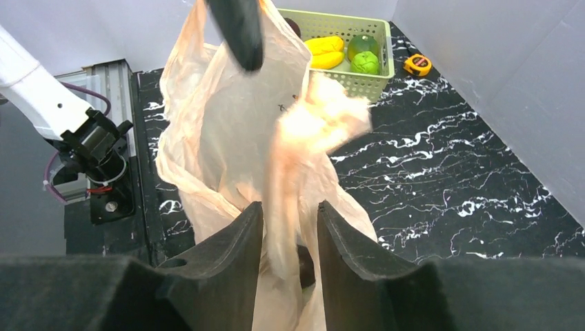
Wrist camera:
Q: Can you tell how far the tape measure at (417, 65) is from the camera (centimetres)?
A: Roughly 72.8 centimetres.
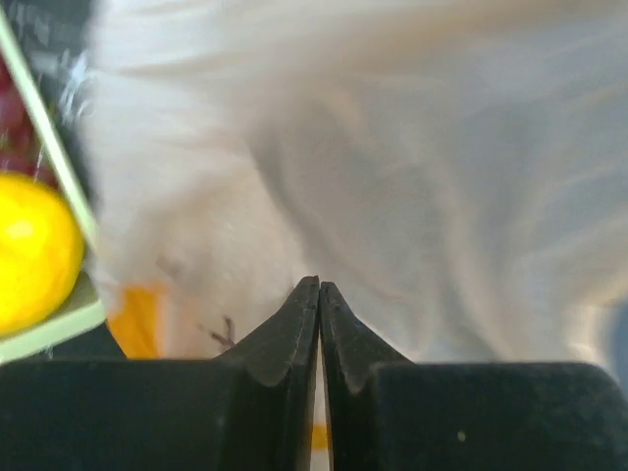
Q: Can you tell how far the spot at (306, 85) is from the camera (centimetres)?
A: Roughly 27.7 centimetres.
